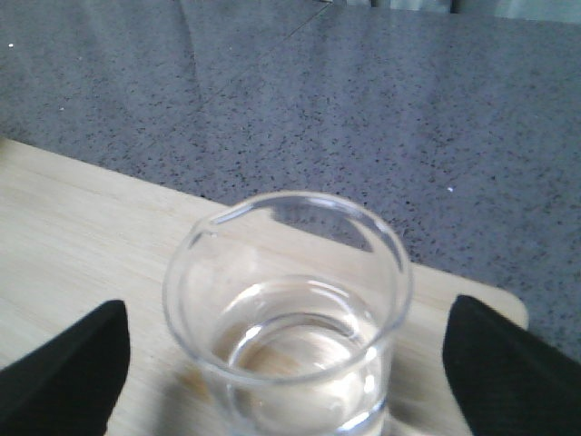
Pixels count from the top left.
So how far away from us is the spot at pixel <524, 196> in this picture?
21.5 centimeters

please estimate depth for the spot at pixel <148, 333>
9.3 centimeters

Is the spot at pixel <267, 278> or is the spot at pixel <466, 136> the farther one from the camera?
the spot at pixel <466, 136>

